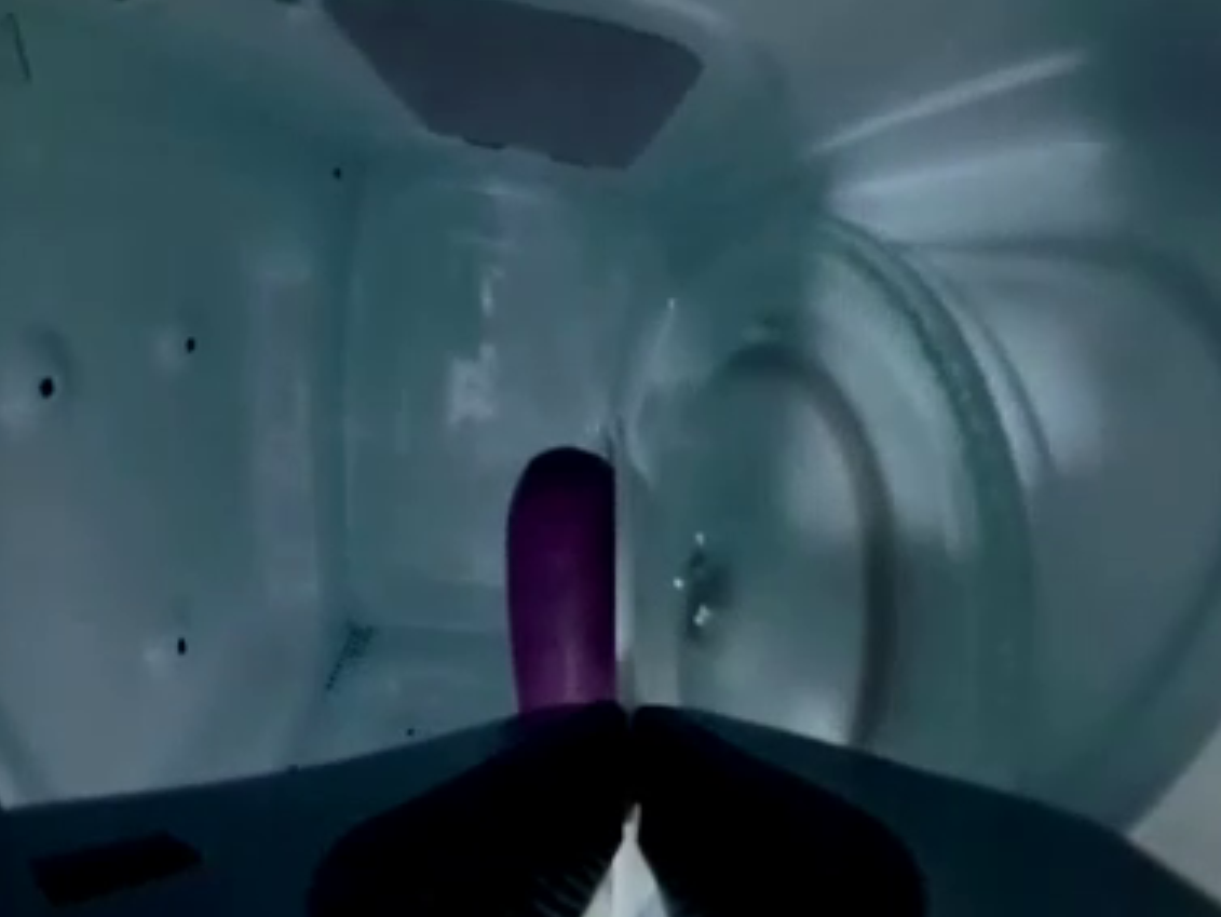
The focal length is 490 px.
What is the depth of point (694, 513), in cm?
19.6
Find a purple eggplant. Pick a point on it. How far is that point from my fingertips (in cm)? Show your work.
Where the fingertips would meet: pixel (610, 682), depth ≈ 10.7 cm
Purple eggplant: pixel (558, 575), depth ≈ 14.0 cm
Forward = object depth - fingertip depth = 14.0 - 10.7 = 3.3 cm
Right of the fingertips ≈ -1.7 cm
Down from the fingertips ≈ -1.7 cm
Total distance = sqrt(forward^2 + right^2 + down^2) = sqrt(3.3^2 + (-1.7)^2 + (-1.7)^2) = 4.1 cm
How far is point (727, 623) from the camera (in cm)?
17.1
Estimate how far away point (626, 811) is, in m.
0.10
